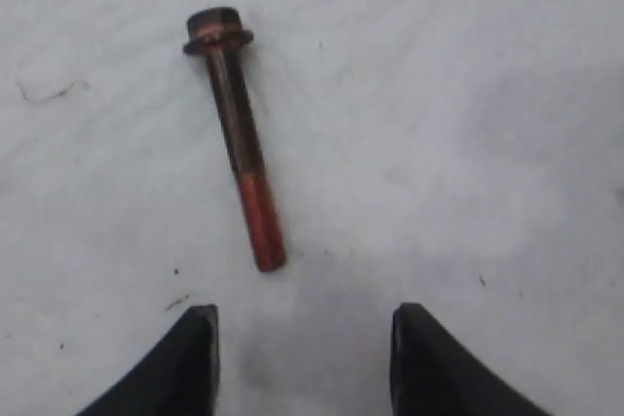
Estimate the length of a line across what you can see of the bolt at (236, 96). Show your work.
Actual size ≈ 6.6 cm
Endpoints: (207, 10), (280, 223)
Size in the image = sqrt((280 - 207)^2 + (223 - 10)^2) = 225 px
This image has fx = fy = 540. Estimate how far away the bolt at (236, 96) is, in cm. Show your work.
Distance from the camera = focal length * actual size / size in the image = 540 * 6.6 / 225 = 15.8 cm
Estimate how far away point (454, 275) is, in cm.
16.7
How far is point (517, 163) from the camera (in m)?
0.164
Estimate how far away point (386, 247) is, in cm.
16.7
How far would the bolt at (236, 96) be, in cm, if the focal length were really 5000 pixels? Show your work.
Distance from the camera = focal length * actual size / size in the image = 5000 * 6.6 / 225 = 146.7 cm
